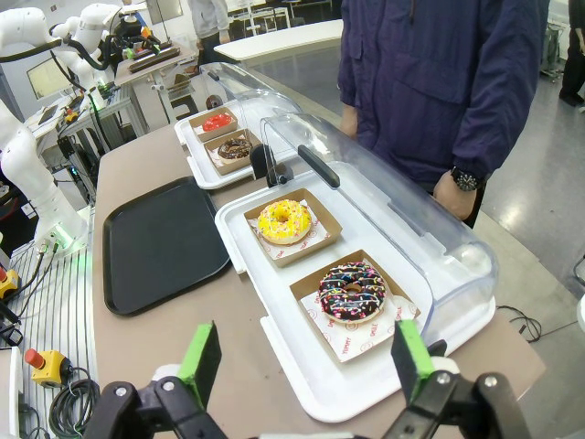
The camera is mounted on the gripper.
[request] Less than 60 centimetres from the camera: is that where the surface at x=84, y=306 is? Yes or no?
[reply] No
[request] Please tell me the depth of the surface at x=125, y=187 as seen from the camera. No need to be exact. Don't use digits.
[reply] Ninety-three centimetres
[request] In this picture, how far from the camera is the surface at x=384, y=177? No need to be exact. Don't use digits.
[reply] Forty-seven centimetres
